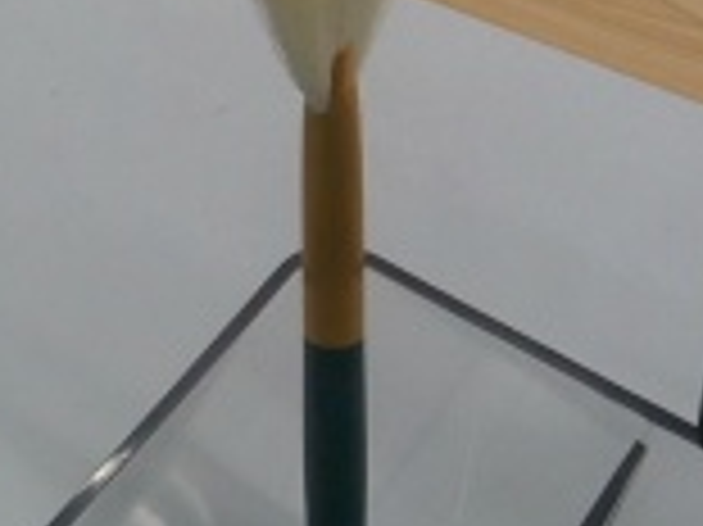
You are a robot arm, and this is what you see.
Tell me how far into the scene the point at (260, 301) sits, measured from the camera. ~12.4 cm.
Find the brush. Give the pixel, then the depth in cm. (324, 365), 11.8 cm
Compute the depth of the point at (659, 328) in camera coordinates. ~23.7 cm.
